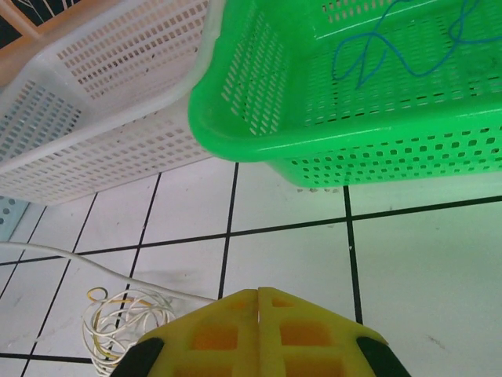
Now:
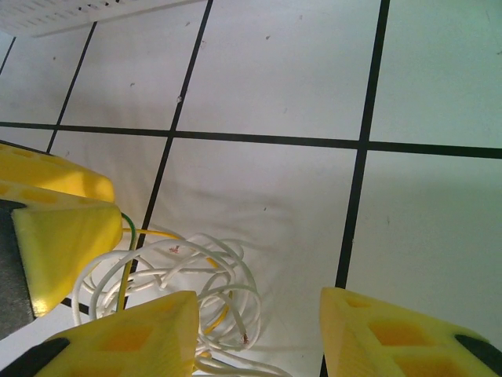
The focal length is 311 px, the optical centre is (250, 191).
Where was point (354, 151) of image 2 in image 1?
[224, 238]
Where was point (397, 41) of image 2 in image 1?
[241, 184]
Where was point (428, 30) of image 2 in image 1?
[252, 178]
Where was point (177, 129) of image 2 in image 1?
[142, 243]
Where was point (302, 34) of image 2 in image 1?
[202, 186]
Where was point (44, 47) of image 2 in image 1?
[65, 209]
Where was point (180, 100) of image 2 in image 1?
[143, 227]
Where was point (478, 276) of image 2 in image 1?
[273, 283]
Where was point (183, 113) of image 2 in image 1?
[145, 234]
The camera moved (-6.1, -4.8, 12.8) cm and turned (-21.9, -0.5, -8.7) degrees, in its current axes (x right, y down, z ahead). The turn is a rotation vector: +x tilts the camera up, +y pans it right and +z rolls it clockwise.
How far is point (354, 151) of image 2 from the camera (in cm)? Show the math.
Same point in image 1: (224, 238)
Lens distortion: small
With the camera's turn undone = (224, 238) rotated by (21.9, 0.5, 8.7) degrees = (229, 113)
Shift in x = 229 - 354 = -125 px
Pixels from centre = 229 - 250 = -21 px
Depth = (focal length · move right - pixels from centre · move ahead) / shift = (311 · (-6.1) - (-21) · 12.8) / (-125) = (-1897.1 - (-268.8)) / (-125) = -1628.3 / (-125) = 13.0 cm
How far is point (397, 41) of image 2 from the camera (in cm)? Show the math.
Same point in image 1: (241, 184)
Lens distortion: small
With the camera's turn undone = (241, 184) rotated by (21.9, 0.5, 8.7) degrees = (254, 57)
Shift in x = 254 - 397 = -143 px
Pixels from centre = 254 - 250 = 4 px
Depth = (focal length · move right - pixels from centre · move ahead) / shift = (311 · (-6.1) - 4 · 12.8) / (-143) = (-1897.1 - 51.2) / (-143) = -1948.3 / (-143) = 13.6 cm
